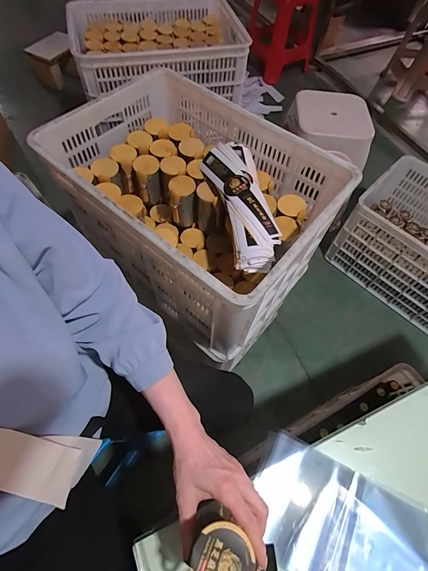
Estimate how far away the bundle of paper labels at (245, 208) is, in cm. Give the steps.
Opposite edges: (220, 143), (265, 272)
Real span ≈ 31.4 cm
Apparent span = √((265 - 220)² + (272 - 143)²) = 137 px
Focal length ≈ 300 px
Depth = focal length × real span / apparent span = 300 × 31.4 / 137 = 68.8 cm
